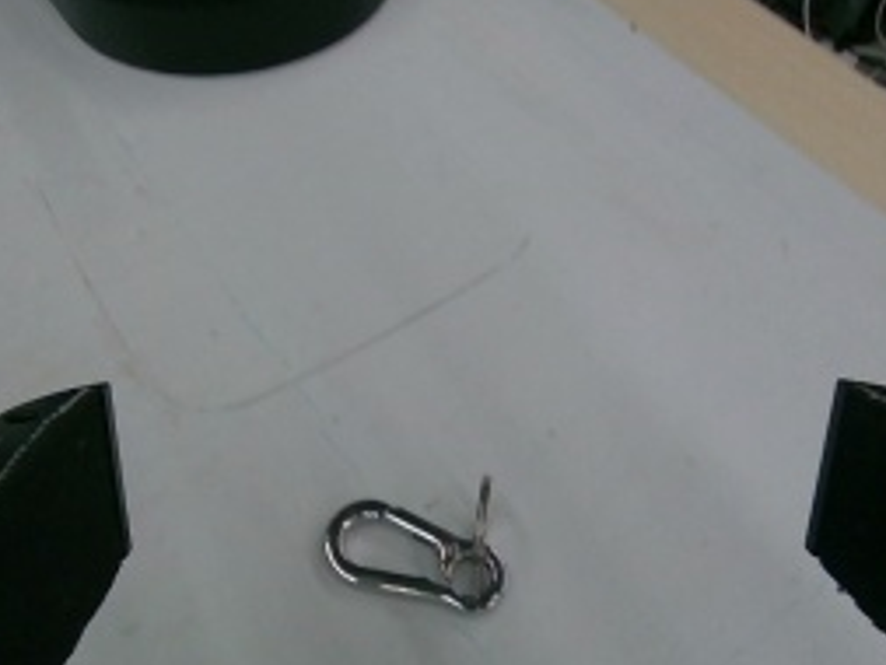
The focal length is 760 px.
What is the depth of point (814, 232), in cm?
25.6
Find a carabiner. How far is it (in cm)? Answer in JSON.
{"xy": [471, 586], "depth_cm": 19.4}
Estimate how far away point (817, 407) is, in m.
0.222
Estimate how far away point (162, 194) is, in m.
0.269
